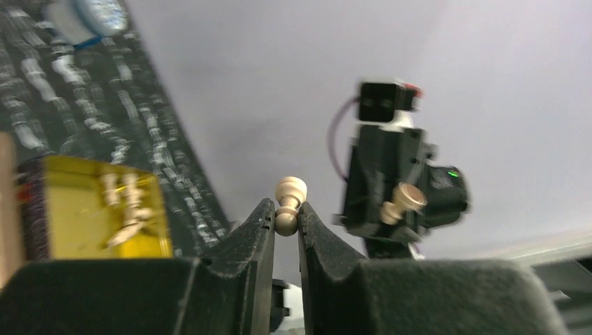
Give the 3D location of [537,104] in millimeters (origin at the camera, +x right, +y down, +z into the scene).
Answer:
(512, -137, 619)

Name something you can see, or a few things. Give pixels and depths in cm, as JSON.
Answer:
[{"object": "tan chessman", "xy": [288, 199], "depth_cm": 13.8}]

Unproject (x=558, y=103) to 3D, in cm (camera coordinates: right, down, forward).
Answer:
(55.2, -13.7, 61.3)

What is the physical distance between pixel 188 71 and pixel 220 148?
7.24 inches

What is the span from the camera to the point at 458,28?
1.929ft

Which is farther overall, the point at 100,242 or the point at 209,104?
the point at 209,104

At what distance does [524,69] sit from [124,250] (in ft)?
2.576

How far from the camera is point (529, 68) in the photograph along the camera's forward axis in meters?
0.597

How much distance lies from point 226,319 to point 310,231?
0.173 ft

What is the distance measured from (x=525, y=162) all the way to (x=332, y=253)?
77.8cm

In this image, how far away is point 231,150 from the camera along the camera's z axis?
720mm

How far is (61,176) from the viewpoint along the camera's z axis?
0.348 m

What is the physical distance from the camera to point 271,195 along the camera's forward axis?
75.5 centimetres

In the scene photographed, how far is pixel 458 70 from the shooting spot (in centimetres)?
61.4

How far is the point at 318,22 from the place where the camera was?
0.611 meters

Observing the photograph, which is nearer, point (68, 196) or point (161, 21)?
point (68, 196)

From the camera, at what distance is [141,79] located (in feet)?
1.884

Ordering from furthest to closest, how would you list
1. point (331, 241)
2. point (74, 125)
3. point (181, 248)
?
1. point (181, 248)
2. point (74, 125)
3. point (331, 241)
